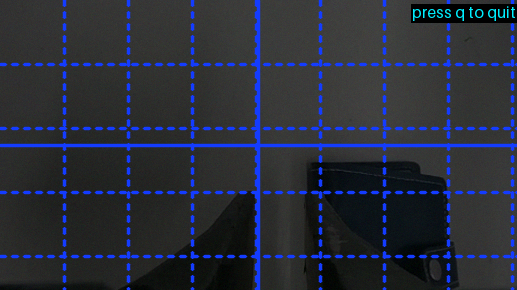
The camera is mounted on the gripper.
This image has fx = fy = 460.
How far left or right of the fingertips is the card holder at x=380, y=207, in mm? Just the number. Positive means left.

-45

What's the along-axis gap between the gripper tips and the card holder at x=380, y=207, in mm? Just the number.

27

